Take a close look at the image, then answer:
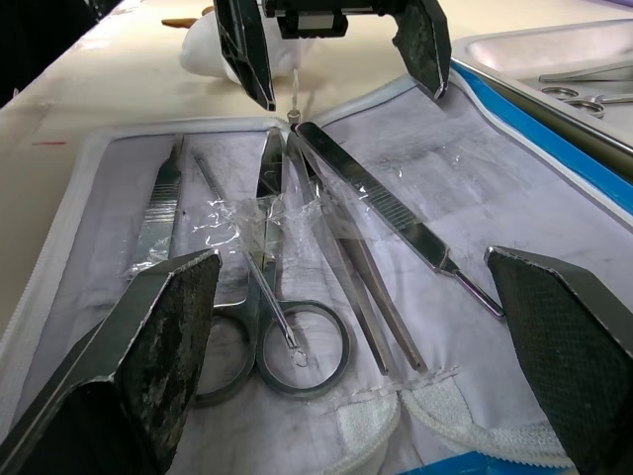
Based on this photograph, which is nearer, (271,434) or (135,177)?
(271,434)

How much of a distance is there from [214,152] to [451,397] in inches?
4.56

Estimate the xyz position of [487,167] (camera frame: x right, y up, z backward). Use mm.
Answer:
(57, 22, -130)

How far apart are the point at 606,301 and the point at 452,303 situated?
0.038 m

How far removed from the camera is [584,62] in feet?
0.779

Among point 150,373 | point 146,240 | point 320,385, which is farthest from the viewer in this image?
point 146,240

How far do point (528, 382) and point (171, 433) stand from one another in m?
0.070

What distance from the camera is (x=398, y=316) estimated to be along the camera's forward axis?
97 mm

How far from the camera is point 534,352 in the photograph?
7.8 centimetres

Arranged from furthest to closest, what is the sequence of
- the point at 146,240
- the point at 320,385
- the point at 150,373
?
the point at 146,240
the point at 320,385
the point at 150,373

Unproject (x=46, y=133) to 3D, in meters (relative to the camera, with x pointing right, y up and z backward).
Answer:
(-0.128, 0.048, -0.182)

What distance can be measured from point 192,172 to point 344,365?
8.5cm

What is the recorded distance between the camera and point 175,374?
0.228 feet

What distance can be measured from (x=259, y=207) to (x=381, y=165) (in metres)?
0.048

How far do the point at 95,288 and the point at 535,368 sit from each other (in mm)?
103

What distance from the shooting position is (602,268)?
99 mm

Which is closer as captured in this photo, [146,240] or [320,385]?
[320,385]

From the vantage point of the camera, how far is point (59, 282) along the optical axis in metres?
0.097

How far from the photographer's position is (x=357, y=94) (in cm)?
17.8

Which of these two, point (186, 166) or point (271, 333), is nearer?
point (271, 333)

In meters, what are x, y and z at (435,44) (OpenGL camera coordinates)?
(0.050, 0.080, -0.162)

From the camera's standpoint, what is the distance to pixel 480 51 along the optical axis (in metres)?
0.214

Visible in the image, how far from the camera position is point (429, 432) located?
7.5 centimetres
